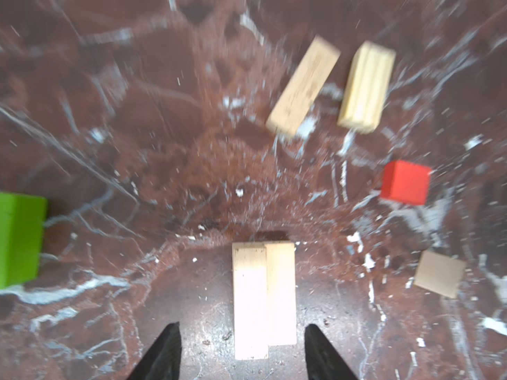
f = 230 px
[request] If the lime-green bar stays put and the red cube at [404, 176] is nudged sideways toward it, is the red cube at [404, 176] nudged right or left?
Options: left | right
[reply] left
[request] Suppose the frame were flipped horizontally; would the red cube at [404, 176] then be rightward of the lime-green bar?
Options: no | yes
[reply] no
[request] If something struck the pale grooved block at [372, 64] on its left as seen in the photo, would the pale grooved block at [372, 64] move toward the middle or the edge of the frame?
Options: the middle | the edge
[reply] the edge
